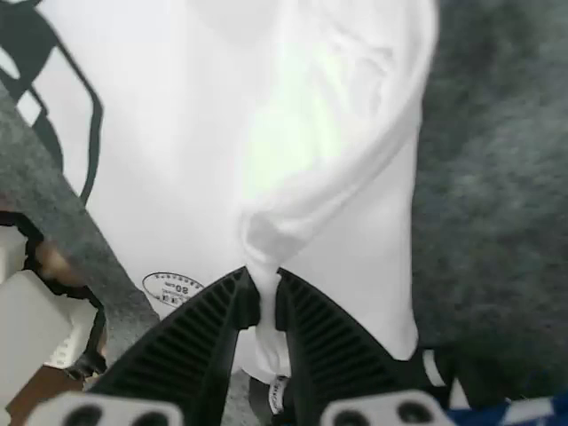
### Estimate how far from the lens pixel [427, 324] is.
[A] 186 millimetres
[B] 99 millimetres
[A] 186 millimetres

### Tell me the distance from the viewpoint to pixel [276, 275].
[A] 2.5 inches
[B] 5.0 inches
[B] 5.0 inches

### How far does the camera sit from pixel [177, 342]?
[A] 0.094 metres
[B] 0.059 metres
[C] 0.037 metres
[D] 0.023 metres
[A] 0.094 metres

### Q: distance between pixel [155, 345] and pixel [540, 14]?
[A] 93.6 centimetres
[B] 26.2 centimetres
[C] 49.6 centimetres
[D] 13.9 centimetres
[D] 13.9 centimetres

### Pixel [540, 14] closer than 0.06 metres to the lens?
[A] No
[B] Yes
[A] No

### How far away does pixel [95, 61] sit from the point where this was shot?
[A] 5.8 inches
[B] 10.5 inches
[A] 5.8 inches

